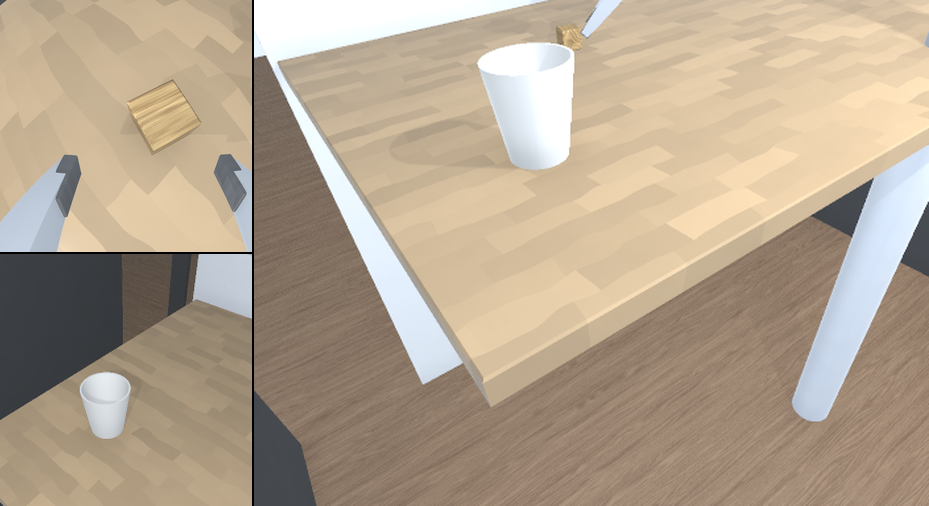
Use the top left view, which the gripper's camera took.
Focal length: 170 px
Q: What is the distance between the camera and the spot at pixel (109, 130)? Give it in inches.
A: 4.9 in
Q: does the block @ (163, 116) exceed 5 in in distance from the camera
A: no
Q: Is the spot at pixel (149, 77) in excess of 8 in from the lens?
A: no
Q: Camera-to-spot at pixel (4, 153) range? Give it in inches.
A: 5.1 in
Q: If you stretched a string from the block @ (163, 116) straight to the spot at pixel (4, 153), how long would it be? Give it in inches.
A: 5.6 in
